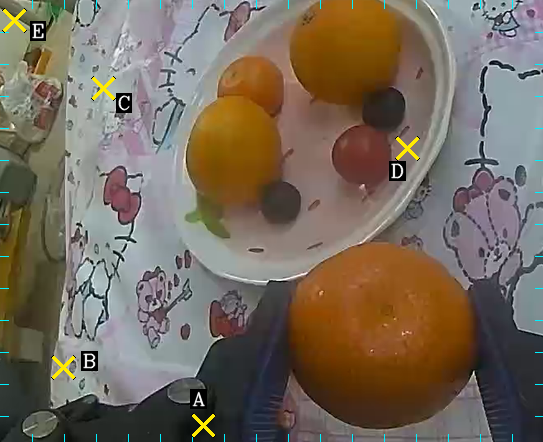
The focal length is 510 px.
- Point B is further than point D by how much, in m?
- 0.124m
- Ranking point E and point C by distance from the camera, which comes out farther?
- point E
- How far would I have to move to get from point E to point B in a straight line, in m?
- 2.656m
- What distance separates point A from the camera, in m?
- 0.079m
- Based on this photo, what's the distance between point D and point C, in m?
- 0.312m
